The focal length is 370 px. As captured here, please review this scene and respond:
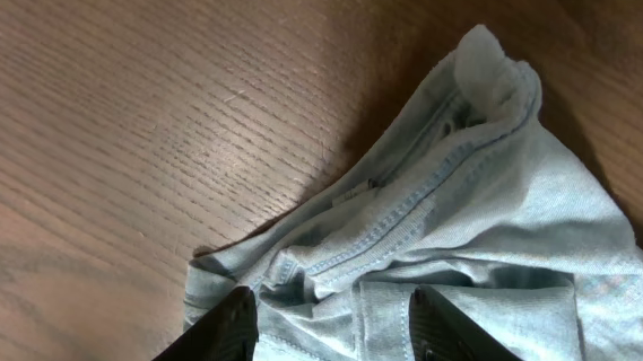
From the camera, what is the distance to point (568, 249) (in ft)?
0.441

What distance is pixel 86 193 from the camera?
6.41 inches

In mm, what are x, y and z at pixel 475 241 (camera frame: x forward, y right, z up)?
(137, 58, -23)

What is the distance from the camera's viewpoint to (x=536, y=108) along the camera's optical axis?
11.8cm

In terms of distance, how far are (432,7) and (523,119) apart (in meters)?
0.049

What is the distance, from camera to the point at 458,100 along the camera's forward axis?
0.132 meters

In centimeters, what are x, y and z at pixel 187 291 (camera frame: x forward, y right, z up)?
(17.1, -6.2, -5.1)

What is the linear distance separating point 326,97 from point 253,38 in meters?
0.033

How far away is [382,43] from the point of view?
0.423ft

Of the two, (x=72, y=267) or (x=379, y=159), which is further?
(x=72, y=267)

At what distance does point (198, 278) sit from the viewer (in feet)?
0.551

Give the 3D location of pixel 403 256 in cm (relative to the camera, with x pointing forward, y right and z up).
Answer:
(14.1, 3.2, -2.9)

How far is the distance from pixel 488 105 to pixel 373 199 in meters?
0.053

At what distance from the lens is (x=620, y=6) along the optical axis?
0.385 feet

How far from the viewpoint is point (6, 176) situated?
16.3cm

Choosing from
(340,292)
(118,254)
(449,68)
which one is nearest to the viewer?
(449,68)

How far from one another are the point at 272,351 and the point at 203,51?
5.29 inches

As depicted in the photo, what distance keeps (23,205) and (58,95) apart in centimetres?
5.8

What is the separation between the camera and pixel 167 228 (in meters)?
0.166

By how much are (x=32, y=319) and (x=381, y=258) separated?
18.6cm

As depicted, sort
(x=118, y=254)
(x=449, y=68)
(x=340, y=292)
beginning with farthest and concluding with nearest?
(x=118, y=254)
(x=340, y=292)
(x=449, y=68)

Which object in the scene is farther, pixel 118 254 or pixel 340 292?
pixel 118 254
